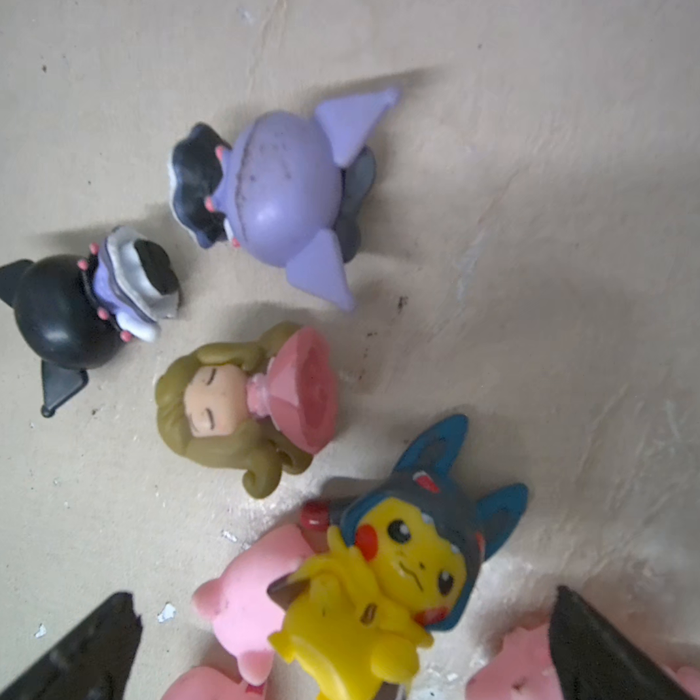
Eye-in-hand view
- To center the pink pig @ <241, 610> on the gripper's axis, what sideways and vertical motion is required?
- left: 3.2 centimetres, down: 4.3 centimetres
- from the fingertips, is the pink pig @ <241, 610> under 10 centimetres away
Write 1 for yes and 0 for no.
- 1
